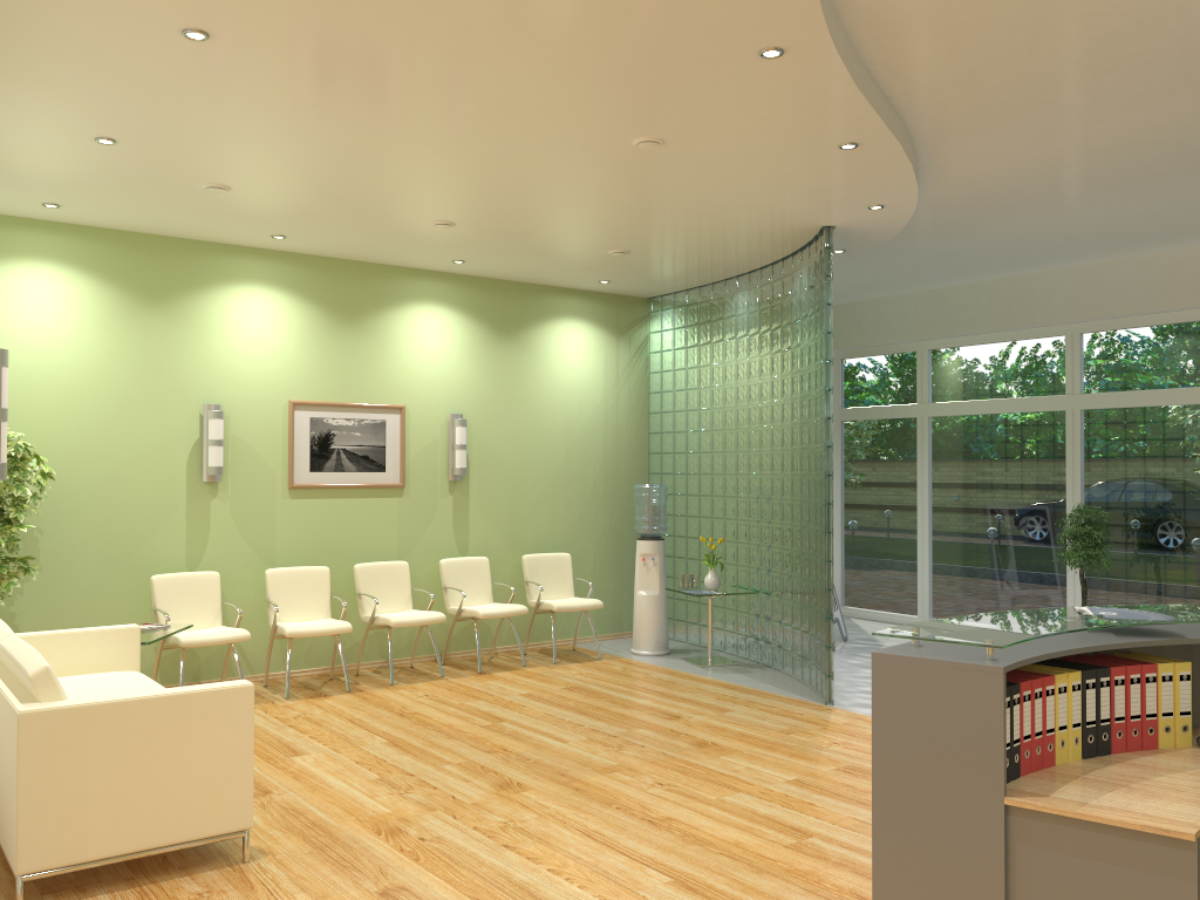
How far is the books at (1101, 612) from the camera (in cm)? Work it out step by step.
Endpoints: (1074, 610), (1124, 613)
True size ≈ 17.6 cm
Size in the image = √((1124 - 1074)² + (613 - 610)²) = 50 px
Focal length ≈ 1040 px
Depth = focal length × true size / size in the image = 1040 × 17.6 / 50 = 366.1 cm
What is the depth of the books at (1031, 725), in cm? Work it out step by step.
Endpoints: (1023, 669), (1038, 771)
True size ≈ 32.9 cm
Size in the image = √((1038 - 1023)² + (771 - 669)²) = 103 px
Depth = focal length × true size / size in the image = 1040 × 32.9 / 103 = 332.2 cm
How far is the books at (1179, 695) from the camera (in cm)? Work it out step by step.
Endpoints: (1164, 657), (1165, 747)
True size ≈ 31.0 cm
Size in the image = √((1165 - 1164)² + (747 - 657)²) = 90 px
Depth = focal length × true size / size in the image = 1040 × 31.0 / 90 = 358.2 cm
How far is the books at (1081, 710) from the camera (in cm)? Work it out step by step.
Endpoints: (1062, 658), (1093, 757)
True size ≈ 34.1 cm
Size in the image = √((1093 - 1062)² + (757 - 658)²) = 104 px
Depth = focal length × true size / size in the image = 1040 × 34.1 / 104 = 341.0 cm
